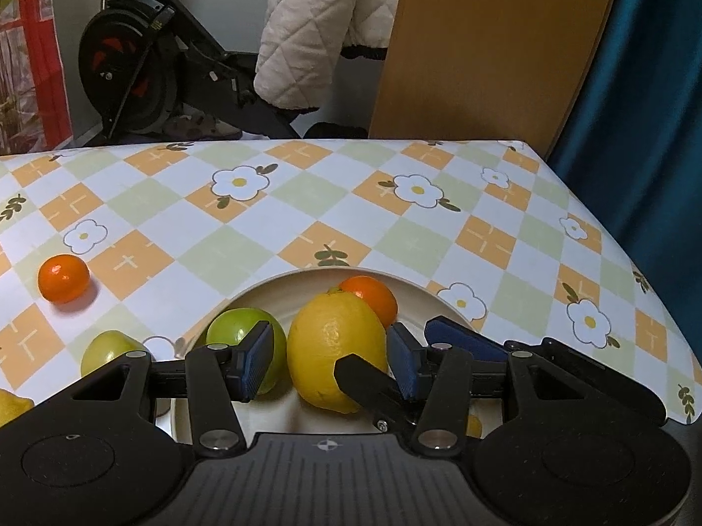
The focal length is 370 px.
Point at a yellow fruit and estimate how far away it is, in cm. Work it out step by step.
Position in the image: (335, 327)
Opposite edges: (301, 396), (369, 306)
Apparent span = sqrt((369 - 301)^2 + (396 - 306)^2) = 113 px
True span: about 5.9 cm
Depth = focal length * true span / apparent span = 370 * 5.9 / 113 = 19.3 cm
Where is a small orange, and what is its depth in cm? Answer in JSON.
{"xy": [64, 277], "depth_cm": 20.9}
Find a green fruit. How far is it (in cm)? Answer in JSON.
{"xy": [233, 324], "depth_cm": 18.7}
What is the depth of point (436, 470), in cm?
5.2
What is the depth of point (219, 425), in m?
0.066
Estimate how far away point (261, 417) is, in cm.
19.2
